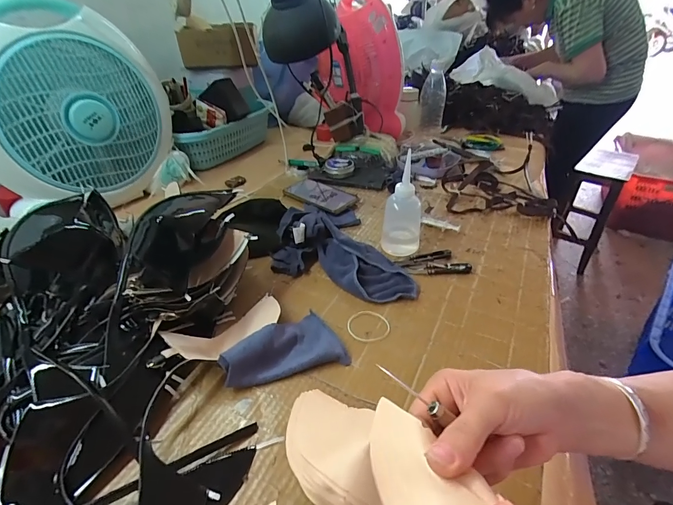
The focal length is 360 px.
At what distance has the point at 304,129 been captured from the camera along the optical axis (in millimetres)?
1167

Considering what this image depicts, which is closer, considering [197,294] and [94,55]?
[197,294]

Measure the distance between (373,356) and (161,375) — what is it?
0.823 feet

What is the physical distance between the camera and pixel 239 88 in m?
0.958

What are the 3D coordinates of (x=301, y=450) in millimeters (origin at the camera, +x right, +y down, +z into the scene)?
(-32, 180, 326)

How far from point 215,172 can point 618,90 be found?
4.957ft

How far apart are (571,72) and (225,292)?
147.4 centimetres

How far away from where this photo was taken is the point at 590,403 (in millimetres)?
246

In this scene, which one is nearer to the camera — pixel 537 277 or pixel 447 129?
pixel 537 277

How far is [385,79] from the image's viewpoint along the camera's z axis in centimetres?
108.0

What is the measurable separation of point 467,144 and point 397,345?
29.39 inches

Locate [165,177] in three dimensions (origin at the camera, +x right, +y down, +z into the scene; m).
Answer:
(-0.392, -0.172, 0.823)

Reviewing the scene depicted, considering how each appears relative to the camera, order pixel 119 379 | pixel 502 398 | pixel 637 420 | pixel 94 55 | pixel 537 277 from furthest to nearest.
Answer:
pixel 94 55 > pixel 537 277 > pixel 119 379 > pixel 637 420 > pixel 502 398

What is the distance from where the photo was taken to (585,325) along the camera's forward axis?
1.541m

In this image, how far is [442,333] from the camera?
47.5cm

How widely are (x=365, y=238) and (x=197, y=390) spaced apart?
0.365 metres

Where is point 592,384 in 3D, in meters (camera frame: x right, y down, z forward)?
(0.189, 0.098, 0.266)

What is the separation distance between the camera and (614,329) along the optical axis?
1479mm

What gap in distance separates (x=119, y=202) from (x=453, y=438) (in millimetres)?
805

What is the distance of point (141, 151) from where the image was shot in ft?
2.486

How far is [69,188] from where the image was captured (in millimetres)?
680

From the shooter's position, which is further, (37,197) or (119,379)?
(37,197)

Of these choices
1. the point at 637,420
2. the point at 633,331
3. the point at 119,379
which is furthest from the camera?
the point at 633,331
